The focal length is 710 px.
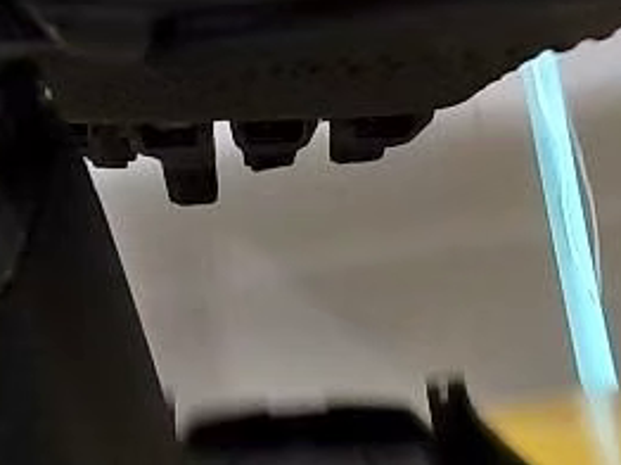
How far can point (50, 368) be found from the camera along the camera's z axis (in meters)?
0.058

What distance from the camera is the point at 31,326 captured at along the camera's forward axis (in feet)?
0.186

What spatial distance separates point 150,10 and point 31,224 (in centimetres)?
2.0

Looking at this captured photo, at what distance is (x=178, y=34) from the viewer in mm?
63

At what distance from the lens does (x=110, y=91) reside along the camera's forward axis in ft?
0.231

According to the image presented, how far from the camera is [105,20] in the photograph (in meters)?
0.060

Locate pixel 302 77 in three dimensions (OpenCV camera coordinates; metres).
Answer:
(-0.001, -0.015, 0.072)

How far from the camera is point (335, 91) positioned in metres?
0.076

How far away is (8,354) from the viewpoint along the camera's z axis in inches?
2.18

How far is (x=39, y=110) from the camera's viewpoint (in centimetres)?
6.1

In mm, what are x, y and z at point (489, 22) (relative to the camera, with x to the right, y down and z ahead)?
(15, -17, 65)

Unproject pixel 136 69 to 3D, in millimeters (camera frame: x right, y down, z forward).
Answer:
(-17, -15, 67)

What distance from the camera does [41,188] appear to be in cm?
5.9
